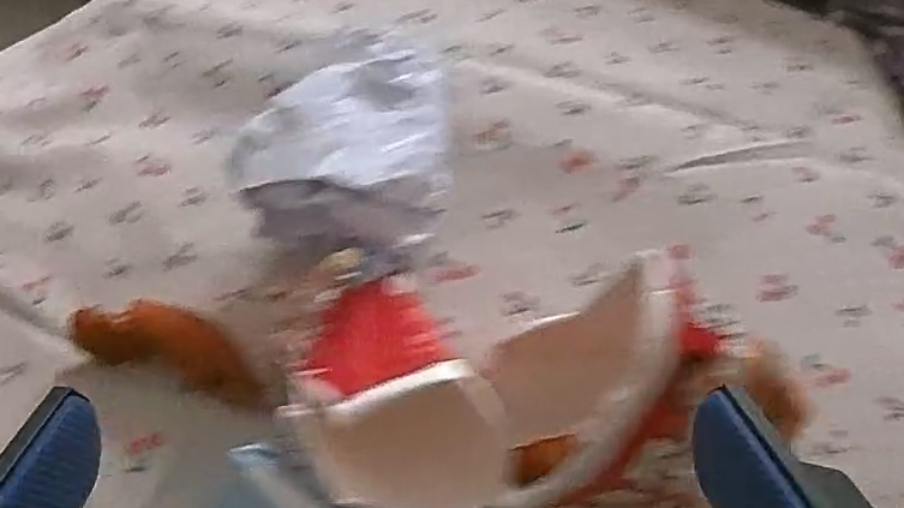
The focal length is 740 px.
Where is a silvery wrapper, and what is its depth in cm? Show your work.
Pixel: (342, 162)
Opposite edges: (239, 135), (447, 154)
Size in the image = sqrt((447 - 239)^2 + (154 - 135)^2) = 209 px
Actual size ≈ 7.9 cm
Distance from the camera = focal length * actual size / size in the image = 740 * 7.9 / 209 = 28.0 cm
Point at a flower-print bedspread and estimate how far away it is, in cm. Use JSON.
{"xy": [629, 108], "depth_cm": 33.6}
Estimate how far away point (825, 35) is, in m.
0.382
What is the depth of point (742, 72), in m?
0.352
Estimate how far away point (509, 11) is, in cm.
39.6
